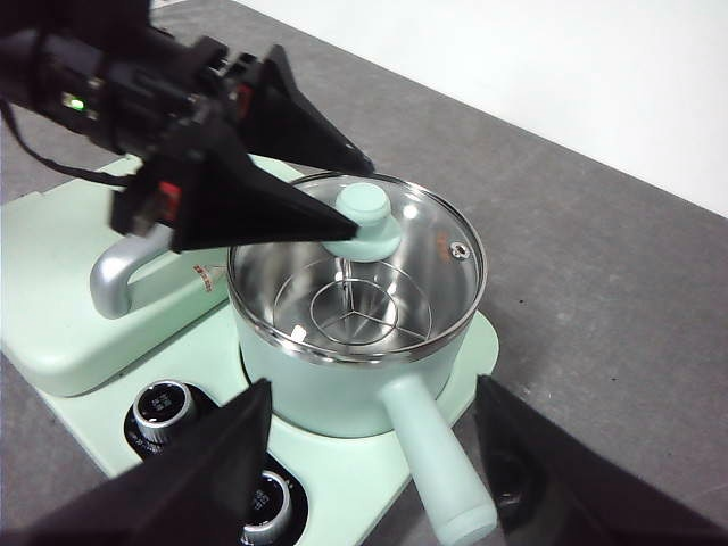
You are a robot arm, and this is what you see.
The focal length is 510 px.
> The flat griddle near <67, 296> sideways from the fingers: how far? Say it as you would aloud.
Left by twenty centimetres
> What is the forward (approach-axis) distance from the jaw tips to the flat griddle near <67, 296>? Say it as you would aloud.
Twenty-one centimetres
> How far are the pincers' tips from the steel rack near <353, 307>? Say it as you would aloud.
Twenty-three centimetres
